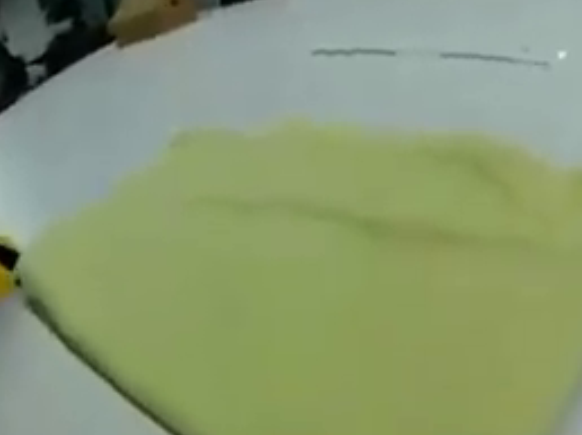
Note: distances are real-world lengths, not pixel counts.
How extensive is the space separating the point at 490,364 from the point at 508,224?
0.274ft

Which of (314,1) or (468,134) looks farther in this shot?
(314,1)

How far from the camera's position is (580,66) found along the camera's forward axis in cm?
37.9

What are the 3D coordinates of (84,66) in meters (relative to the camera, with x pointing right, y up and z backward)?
(-0.702, 0.526, -1.449)

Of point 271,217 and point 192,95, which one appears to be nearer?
point 271,217

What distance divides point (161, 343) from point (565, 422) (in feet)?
0.567

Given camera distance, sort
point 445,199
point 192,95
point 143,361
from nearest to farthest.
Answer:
1. point 143,361
2. point 445,199
3. point 192,95

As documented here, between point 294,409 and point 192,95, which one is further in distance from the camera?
point 192,95

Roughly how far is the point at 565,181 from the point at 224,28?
0.932 meters

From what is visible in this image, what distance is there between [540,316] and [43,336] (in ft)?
0.884

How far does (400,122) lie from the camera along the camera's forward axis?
1.122ft

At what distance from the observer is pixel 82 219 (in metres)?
0.347

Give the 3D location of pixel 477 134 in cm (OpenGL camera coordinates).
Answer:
(12.1, 6.0, -30.2)

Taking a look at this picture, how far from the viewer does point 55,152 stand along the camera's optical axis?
60.7 centimetres

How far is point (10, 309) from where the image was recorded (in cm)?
30.4

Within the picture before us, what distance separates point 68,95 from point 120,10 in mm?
476

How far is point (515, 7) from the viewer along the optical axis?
2.034 ft

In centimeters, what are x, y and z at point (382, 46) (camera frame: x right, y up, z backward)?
(9.7, 20.6, -53.6)

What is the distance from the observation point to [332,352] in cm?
17.5

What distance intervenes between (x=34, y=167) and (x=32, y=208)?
16.3 cm

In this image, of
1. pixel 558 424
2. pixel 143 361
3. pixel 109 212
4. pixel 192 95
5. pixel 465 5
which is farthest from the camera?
pixel 465 5

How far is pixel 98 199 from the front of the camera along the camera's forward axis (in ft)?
1.312

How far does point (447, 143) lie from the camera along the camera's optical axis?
0.277 m
